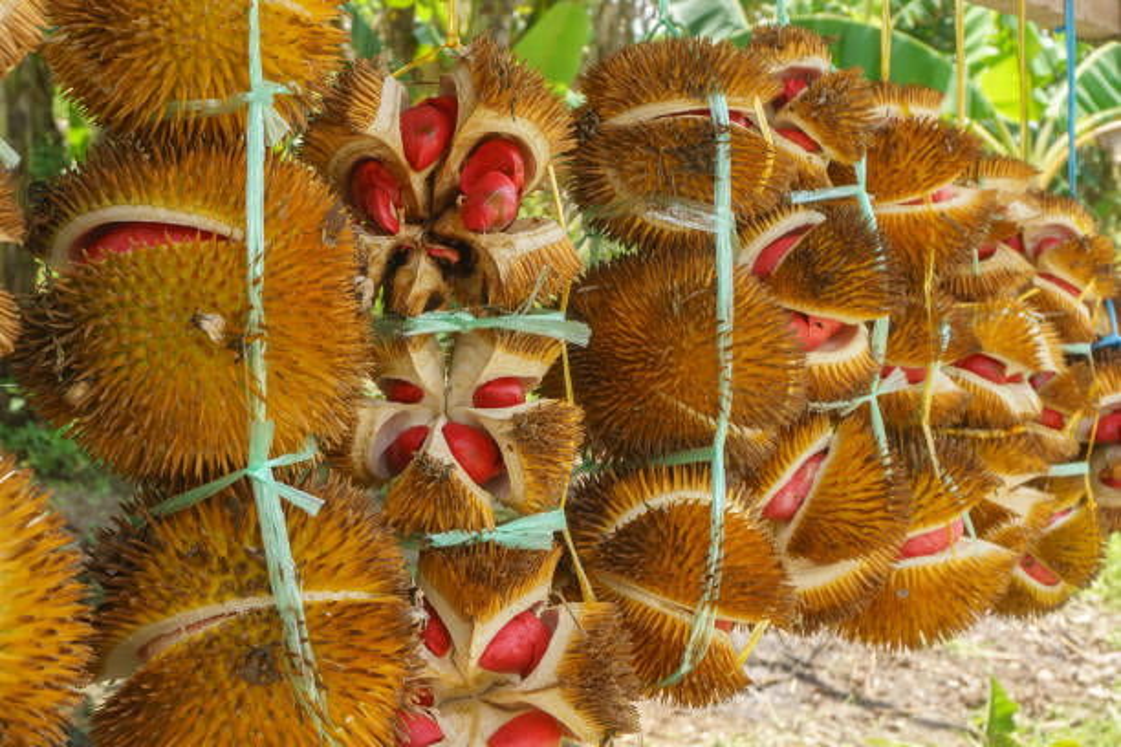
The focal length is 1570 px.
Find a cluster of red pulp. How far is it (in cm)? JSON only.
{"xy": [132, 238], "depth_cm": 69.3}
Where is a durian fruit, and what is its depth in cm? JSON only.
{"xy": [189, 310], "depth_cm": 67.5}
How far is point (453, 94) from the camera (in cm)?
81.3
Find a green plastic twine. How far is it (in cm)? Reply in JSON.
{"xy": [722, 418], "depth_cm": 87.6}
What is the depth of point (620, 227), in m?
0.924
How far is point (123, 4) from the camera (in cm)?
69.0
